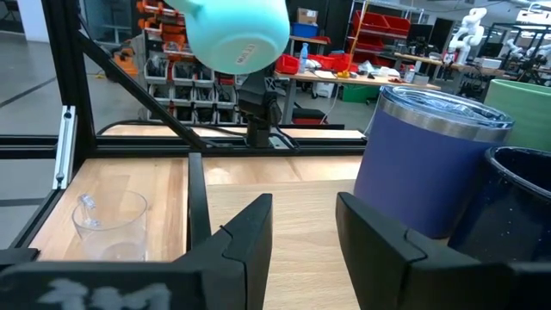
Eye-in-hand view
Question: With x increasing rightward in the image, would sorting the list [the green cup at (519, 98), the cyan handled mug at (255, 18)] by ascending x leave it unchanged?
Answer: No.

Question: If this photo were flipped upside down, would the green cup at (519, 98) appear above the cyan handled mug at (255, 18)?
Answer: Yes.

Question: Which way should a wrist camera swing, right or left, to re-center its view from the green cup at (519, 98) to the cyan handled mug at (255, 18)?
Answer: Left.

